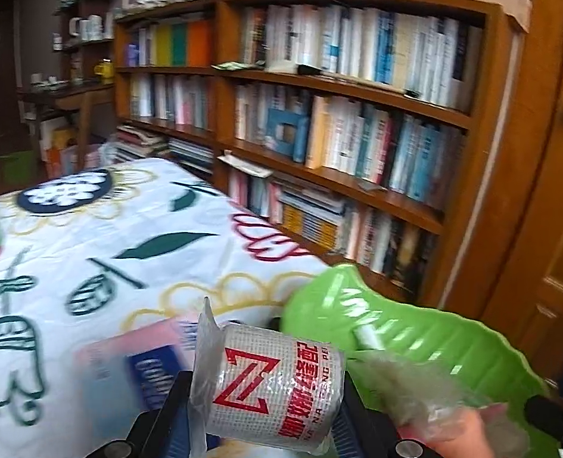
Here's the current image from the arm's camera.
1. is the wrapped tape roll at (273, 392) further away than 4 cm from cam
yes
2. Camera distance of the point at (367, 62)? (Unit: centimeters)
86.0 cm
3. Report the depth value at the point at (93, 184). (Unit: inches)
19.5 in
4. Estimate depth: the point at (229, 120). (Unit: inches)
47.5 in
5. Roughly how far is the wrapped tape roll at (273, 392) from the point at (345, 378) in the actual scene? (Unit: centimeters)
2.6 cm
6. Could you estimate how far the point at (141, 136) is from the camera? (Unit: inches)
60.2 in
